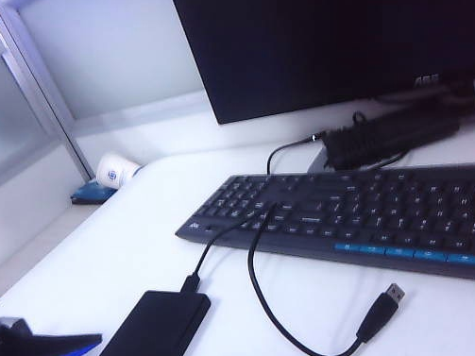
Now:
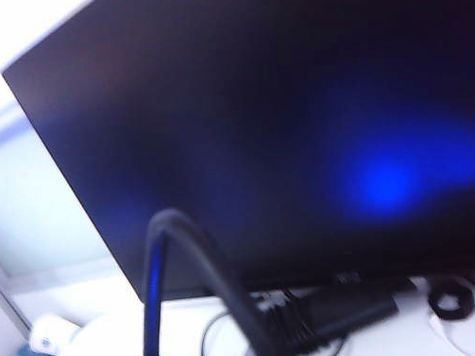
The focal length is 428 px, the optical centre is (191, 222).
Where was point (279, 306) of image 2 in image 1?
[347, 128]
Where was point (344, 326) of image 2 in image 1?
[408, 139]
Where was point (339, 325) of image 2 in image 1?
[404, 138]
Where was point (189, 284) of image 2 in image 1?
[270, 100]
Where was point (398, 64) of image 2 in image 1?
out of view
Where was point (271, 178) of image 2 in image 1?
out of view
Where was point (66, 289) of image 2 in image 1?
[132, 129]
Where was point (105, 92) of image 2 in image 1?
out of view
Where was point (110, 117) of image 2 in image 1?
out of view
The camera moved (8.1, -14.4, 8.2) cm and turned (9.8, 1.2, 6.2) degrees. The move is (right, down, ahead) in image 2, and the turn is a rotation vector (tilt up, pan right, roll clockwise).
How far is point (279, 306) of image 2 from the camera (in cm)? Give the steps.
Match in image 1: (347, 128)
Lens distortion: small
Without the rotation = (347, 128) rotated by (-9.8, -1.2, -6.2) degrees = (326, 188)
Shift in y = 188 − 306 = -118 px
Pixels from centre = 188 − 222 = -34 px
Depth = (focal length × move down − pixels from centre × move ahead) / shift = (428 × (-14.4) − (-34) × 8.2) / (-118) = (-6163.2 − (-278.8)) / (-118) = -5884.4 / (-118) = 49.9 cm
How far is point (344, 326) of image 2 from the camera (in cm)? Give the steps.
Match in image 1: (408, 139)
Lens distortion: small
Without the rotation = (408, 139) rotated by (-9.8, -1.2, -6.2) degrees = (386, 192)
Shift in y = 192 − 326 = -134 px
Pixels from centre = 192 − 222 = -30 px
Depth = (focal length × move down − pixels from centre × move ahead) / shift = (428 × (-14.4) − (-30) × 8.2) / (-134) = (-6163.2 − (-246)) / (-134) = -5917.2 / (-134) = 44.2 cm
